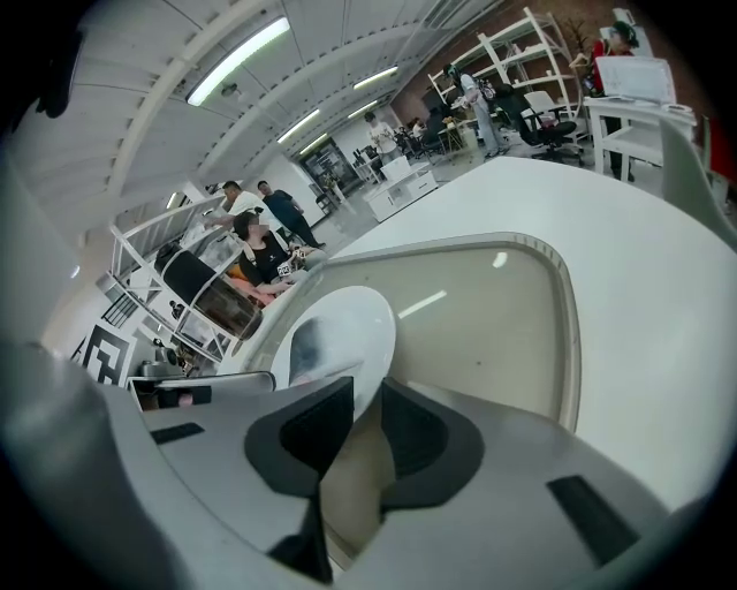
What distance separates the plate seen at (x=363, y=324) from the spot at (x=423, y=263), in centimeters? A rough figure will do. 9 cm.
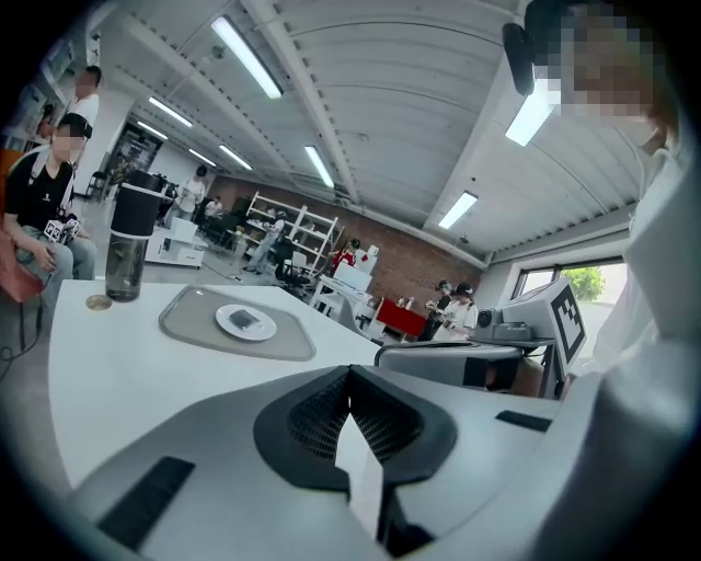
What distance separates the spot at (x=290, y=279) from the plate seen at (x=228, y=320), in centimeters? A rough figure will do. 261 cm.
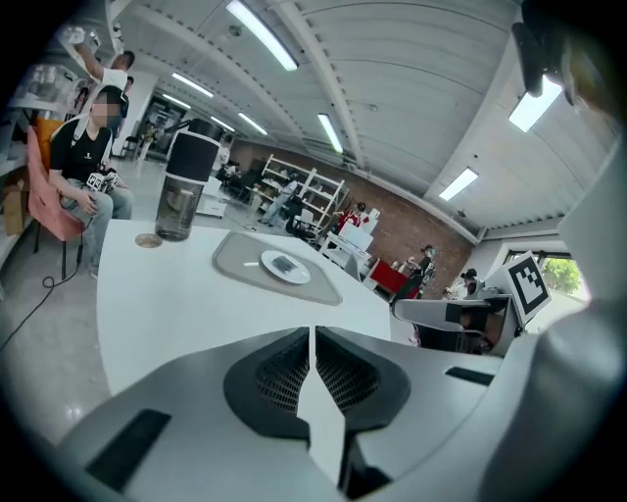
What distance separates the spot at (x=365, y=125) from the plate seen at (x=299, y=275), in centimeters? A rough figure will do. 324 cm.
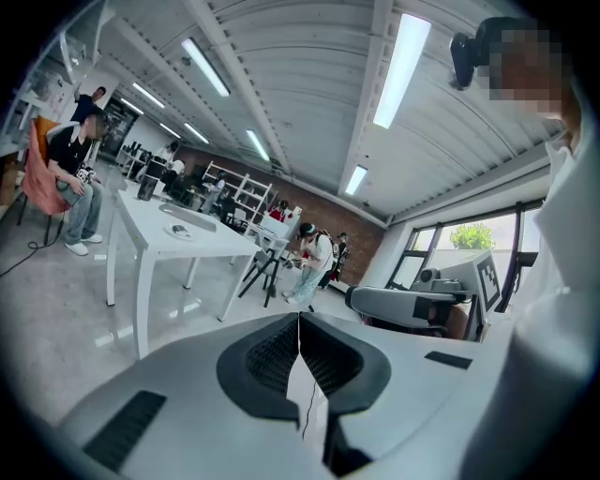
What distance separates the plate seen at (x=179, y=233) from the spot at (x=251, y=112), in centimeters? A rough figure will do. 302 cm.
